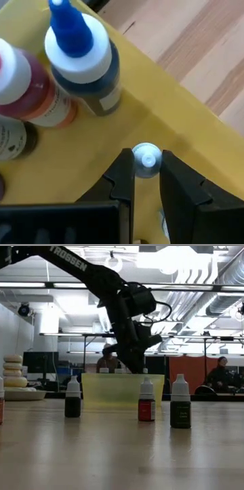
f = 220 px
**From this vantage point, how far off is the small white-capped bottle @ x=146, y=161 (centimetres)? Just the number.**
9.8

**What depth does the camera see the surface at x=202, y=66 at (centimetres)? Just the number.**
18.8

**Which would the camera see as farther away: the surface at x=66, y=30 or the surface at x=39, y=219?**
surface at x=66, y=30

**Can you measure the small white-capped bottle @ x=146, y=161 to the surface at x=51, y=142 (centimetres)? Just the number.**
10.9

